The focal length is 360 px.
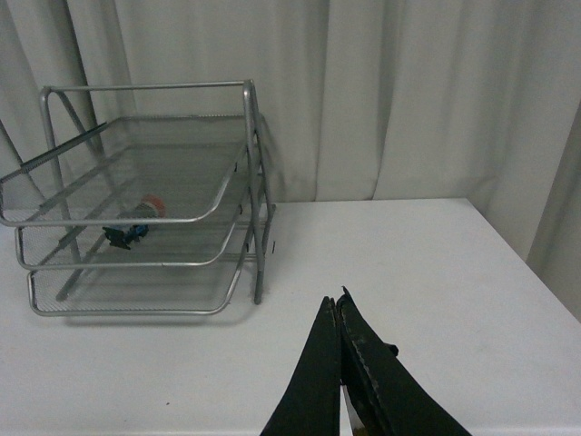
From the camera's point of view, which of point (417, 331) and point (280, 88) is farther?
point (280, 88)

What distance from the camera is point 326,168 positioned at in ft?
2.290

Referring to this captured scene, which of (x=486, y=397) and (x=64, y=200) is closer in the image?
(x=486, y=397)

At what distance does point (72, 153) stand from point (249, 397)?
435mm

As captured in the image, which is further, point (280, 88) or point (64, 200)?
point (280, 88)

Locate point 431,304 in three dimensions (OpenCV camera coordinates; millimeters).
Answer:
(191, 112, 489)

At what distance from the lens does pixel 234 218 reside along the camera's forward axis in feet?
1.386

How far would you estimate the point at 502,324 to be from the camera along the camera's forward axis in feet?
1.484

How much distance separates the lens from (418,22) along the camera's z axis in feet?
1.829

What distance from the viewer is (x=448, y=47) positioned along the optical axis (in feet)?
1.892

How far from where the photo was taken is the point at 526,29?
0.567 m

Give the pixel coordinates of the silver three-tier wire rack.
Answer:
(250, 163)

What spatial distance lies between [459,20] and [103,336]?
0.687 metres

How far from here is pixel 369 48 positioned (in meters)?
0.583

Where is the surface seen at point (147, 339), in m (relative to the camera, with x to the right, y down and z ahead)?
(-0.179, 0.146, 0.449)

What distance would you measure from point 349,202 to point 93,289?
488 millimetres

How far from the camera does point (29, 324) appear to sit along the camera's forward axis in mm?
478

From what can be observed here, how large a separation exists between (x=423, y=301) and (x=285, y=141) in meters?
0.368
